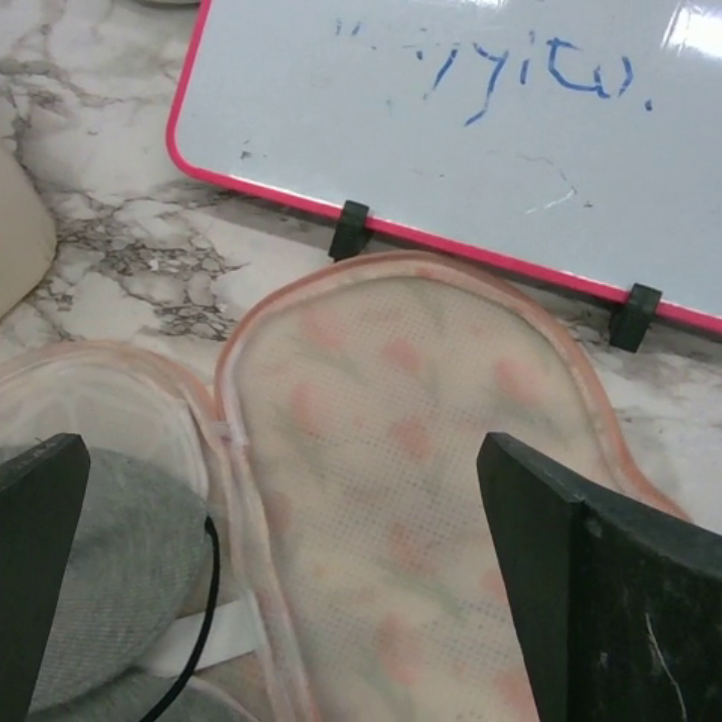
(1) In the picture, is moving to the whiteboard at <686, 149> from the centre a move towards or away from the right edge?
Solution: Towards
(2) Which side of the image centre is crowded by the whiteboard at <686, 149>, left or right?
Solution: Right
